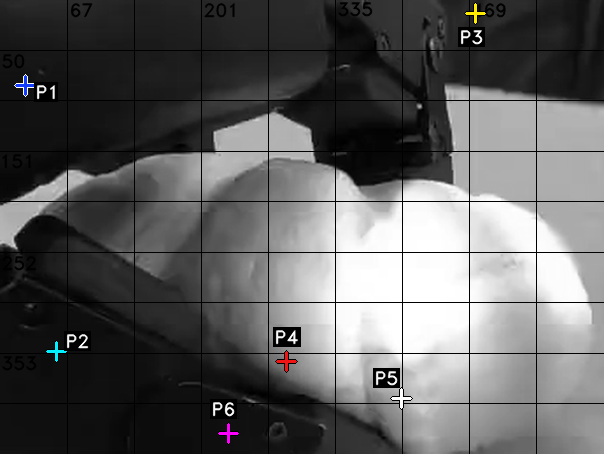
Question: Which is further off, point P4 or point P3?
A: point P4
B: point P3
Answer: B: point P3

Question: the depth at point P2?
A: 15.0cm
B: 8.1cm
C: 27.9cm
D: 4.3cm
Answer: B: 8.1cm

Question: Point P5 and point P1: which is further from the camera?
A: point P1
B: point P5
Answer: B: point P5

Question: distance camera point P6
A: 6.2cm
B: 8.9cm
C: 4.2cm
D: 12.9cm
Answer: B: 8.9cm

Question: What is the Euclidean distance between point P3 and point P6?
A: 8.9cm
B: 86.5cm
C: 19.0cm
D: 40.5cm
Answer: B: 86.5cm

